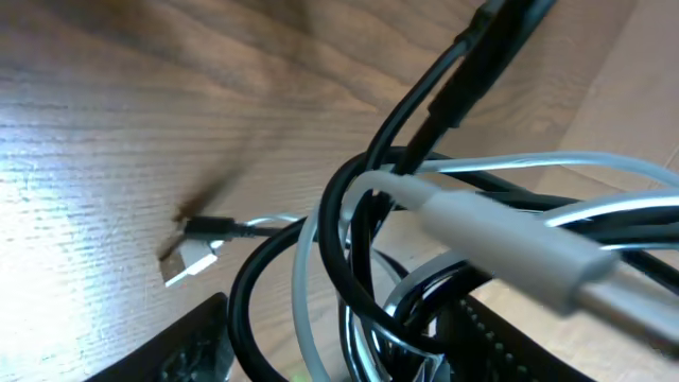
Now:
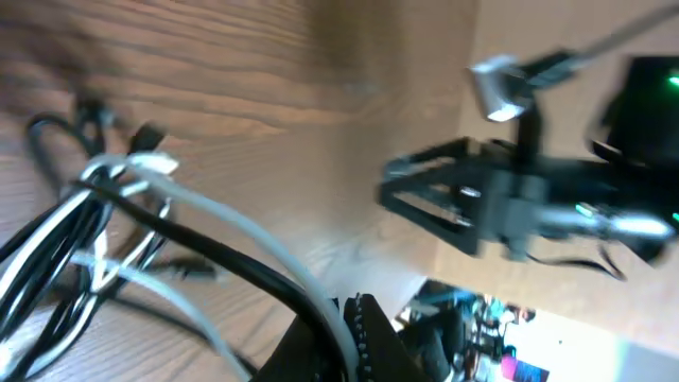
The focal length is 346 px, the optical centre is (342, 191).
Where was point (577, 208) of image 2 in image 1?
out of view
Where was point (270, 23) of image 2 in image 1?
out of view
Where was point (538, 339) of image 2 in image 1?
out of view
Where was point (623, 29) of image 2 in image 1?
out of view
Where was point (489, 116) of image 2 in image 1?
out of view
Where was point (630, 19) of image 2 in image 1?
out of view
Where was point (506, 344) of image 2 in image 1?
out of view
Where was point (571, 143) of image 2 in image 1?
out of view
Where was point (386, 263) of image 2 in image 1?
hidden
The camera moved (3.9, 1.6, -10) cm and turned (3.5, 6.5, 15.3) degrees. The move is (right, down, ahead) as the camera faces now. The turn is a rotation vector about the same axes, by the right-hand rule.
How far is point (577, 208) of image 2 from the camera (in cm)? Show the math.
In image 1: out of view, so can't triangulate
Depth ≈ 22.9 cm
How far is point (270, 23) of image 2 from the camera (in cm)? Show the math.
In image 1: out of view, so can't triangulate
Depth ≈ 28.5 cm
